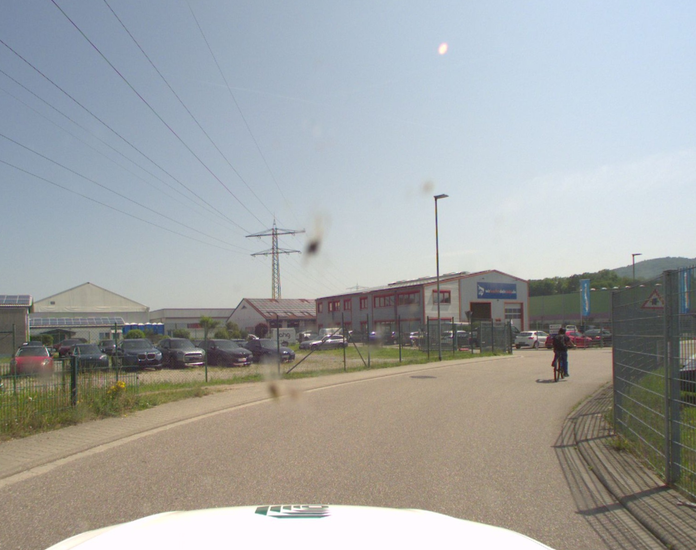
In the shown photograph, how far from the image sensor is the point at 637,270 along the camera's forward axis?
4169 cm

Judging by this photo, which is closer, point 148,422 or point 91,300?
point 148,422

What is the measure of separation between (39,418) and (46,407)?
35 centimetres

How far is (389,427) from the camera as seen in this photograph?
712cm

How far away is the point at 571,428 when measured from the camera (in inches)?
296

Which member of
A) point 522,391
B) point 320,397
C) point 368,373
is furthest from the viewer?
point 368,373

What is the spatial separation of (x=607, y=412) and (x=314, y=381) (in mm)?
7671

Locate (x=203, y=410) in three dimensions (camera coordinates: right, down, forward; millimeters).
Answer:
(-2812, 2565, 8191)

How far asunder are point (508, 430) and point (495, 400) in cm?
324

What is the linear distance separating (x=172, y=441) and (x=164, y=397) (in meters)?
4.09

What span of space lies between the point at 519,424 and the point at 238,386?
23.1 feet

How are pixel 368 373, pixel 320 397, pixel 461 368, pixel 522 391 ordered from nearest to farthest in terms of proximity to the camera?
pixel 320 397
pixel 522 391
pixel 368 373
pixel 461 368

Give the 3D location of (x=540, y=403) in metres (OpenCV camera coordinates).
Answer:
(4.05, 2.75, 10.05)

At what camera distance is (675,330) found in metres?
4.74

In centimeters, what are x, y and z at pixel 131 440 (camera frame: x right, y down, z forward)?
(-311, 231, 587)

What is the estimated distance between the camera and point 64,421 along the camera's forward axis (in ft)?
21.1

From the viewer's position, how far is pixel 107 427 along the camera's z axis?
20.9 ft

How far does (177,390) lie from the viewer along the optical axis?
10540 mm

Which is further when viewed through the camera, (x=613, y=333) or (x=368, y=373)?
(x=368, y=373)

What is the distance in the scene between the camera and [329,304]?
226 ft

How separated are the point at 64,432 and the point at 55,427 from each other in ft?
1.26

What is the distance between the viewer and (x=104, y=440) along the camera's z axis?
5.62 meters

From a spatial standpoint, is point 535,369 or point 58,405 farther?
point 535,369
